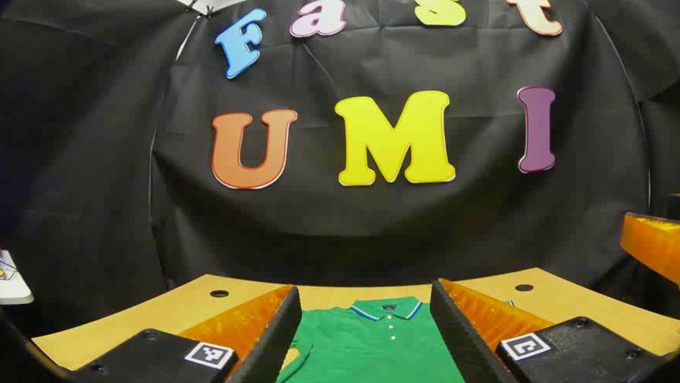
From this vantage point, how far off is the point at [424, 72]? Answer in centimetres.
It's 63.7 centimetres away.
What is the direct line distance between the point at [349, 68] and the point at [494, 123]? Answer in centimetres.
Estimated: 48.9 centimetres.
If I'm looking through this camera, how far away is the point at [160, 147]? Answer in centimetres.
Somewhere near 80.4 centimetres.
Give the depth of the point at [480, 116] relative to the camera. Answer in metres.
I'd estimate 0.607 metres.
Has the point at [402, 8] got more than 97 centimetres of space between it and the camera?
No.
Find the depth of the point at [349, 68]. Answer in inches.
It's 27.5 inches away.
